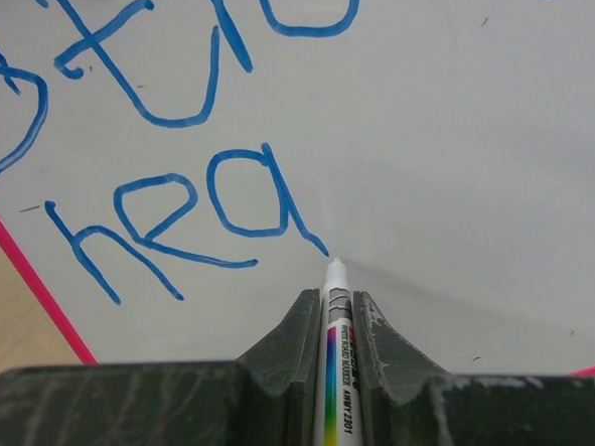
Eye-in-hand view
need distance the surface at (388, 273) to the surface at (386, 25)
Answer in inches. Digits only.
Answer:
4
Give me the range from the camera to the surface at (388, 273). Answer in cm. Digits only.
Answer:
20
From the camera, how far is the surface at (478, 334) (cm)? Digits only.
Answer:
21
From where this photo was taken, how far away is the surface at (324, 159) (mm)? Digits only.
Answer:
177
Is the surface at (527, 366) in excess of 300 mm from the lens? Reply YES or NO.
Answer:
NO
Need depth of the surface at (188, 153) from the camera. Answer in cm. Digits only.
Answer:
18
